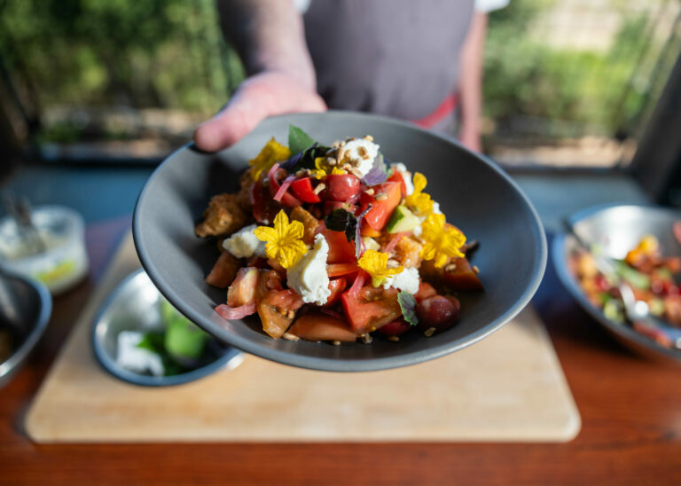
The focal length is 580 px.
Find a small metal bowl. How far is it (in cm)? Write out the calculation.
Position in the image: (144, 317)
Edge pixels: (101, 307), (234, 367)
Size in the image = sqrt((234 - 101)^2 + (367 - 307)^2) = 146 px
True size: about 13.3 cm
Depth = focal length * true size / size in the image = 580 * 13.3 / 146 = 52.8 cm
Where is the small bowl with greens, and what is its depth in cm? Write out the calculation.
Position in the image: (154, 339)
Edge pixels: (99, 312), (232, 367)
Size in the image = sqrt((232 - 99)^2 + (367 - 312)^2) = 144 px
True size: about 12.8 cm
Depth = focal length * true size / size in the image = 580 * 12.8 / 144 = 51.6 cm
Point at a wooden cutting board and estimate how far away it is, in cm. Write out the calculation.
Position in the image: (313, 399)
Edge pixels: (38, 395), (570, 395)
Size in the image = 570 - 38 = 532 px
True size: about 44.7 cm
Depth = focal length * true size / size in the image = 580 * 44.7 / 532 = 48.7 cm
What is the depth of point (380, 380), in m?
0.506
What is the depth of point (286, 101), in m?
0.482
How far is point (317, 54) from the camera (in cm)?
63.4
